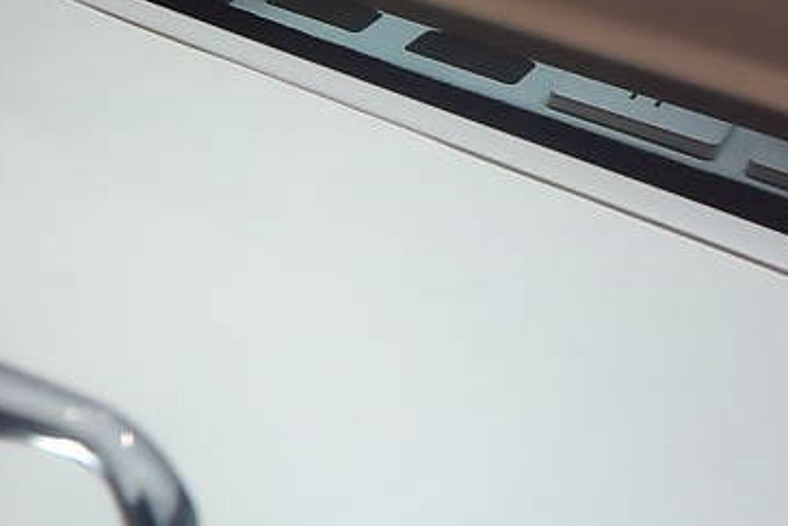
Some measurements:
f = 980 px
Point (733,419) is 0.00 meters above the table.
